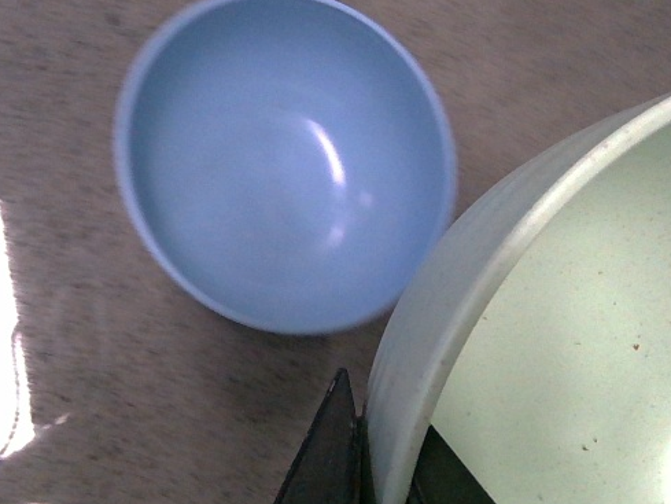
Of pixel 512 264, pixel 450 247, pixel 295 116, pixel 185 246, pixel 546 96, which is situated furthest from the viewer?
pixel 546 96

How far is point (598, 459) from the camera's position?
14.4 cm

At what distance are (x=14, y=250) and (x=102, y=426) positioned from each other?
80mm

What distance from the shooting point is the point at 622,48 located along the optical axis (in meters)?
0.357

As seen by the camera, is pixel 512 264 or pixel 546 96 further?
pixel 546 96

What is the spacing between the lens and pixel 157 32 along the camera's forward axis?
0.249 metres

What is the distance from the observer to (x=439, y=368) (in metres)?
0.070

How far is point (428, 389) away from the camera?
0.229 feet

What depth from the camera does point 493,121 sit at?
31.3cm

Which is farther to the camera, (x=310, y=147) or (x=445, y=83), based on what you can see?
(x=445, y=83)

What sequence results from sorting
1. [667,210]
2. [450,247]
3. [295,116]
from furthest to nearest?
[295,116] → [667,210] → [450,247]

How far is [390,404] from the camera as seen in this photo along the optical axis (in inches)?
3.06

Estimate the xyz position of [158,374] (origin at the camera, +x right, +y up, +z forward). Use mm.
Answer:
(-74, -51, 225)

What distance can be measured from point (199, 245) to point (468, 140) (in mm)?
162

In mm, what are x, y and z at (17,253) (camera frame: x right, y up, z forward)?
(-129, -1, 214)

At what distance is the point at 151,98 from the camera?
209mm

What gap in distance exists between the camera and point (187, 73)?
21.8 centimetres

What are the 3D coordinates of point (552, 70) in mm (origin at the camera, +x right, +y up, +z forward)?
(128, 108, 333)

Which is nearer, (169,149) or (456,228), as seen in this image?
(456,228)

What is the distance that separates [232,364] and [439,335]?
0.180 m

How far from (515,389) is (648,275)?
43 millimetres

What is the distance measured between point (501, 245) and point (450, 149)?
0.178 m

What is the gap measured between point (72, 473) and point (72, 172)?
12.3 centimetres
